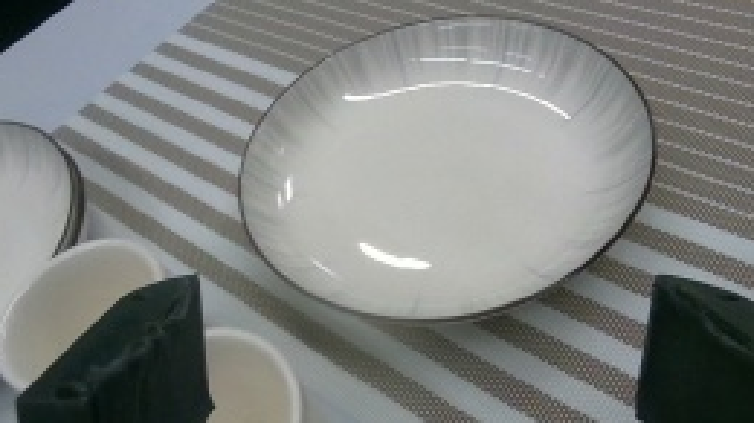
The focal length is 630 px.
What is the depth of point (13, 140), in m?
0.346
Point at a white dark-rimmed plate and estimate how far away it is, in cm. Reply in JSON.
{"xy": [448, 166], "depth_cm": 31.1}
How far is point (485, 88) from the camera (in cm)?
32.5
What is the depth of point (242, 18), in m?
0.430
